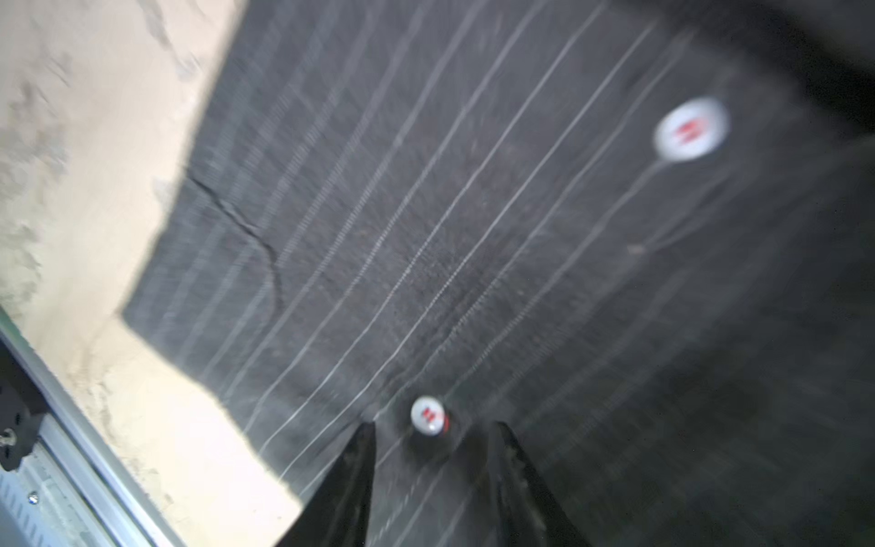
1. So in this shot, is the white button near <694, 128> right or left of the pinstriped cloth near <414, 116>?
right
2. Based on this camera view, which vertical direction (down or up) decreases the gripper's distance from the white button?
up
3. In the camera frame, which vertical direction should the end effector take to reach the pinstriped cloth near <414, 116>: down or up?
up
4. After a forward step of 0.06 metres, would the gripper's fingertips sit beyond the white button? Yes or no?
yes
